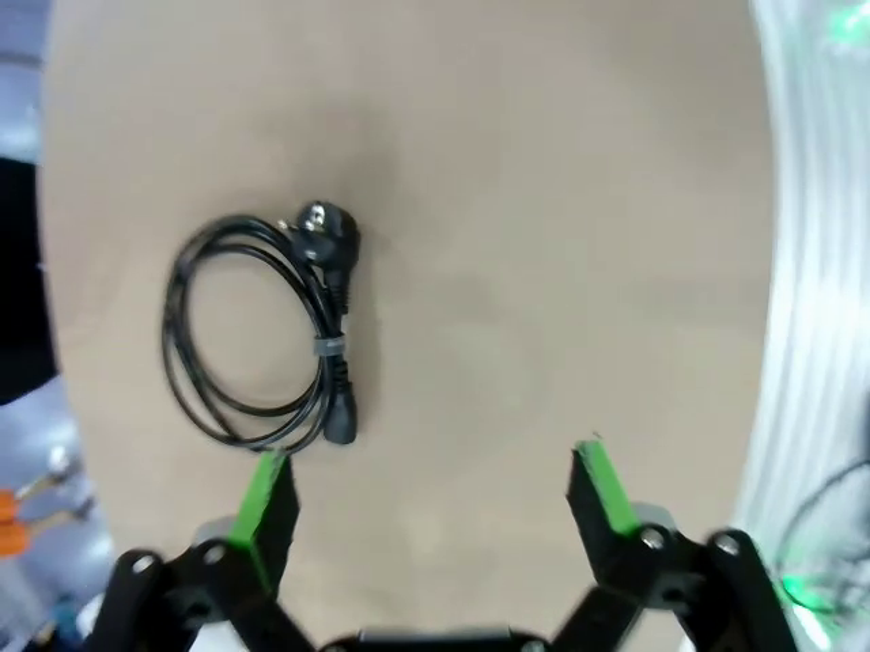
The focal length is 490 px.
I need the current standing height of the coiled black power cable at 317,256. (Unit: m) 0.037 meters
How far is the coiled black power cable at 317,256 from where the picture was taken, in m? 0.271 meters
